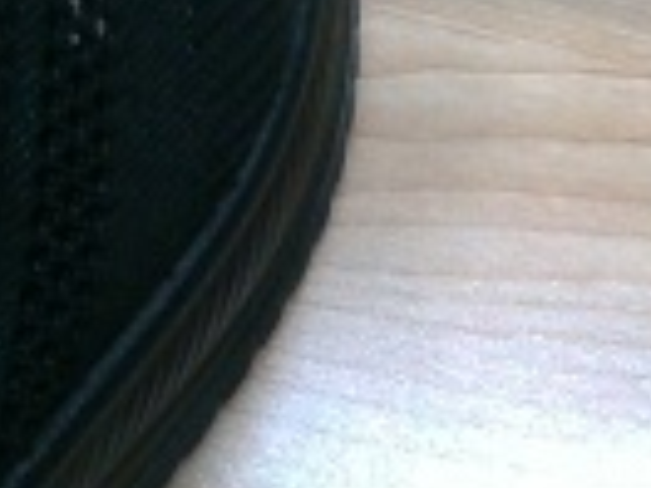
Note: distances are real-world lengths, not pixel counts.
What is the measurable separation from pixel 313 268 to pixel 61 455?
0.066 m

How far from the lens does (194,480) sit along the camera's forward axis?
0.145m

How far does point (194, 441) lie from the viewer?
0.478 feet

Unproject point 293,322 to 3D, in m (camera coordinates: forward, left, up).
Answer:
(0.156, 0.005, -0.012)

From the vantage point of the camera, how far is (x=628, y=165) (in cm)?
16.7

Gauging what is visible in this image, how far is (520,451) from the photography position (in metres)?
0.144

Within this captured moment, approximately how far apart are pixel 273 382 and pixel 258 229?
0.102 feet

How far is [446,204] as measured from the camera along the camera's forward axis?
0.165 metres

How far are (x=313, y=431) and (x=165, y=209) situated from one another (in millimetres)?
47

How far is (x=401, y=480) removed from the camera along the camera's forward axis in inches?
5.64

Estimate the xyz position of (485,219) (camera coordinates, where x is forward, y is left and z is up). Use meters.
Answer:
(0.163, -0.024, 0.003)

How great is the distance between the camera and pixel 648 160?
167mm

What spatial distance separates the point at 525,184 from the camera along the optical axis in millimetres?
166

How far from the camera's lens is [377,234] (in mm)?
163

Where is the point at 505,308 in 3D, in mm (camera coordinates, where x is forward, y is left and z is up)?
(155, -26, -9)
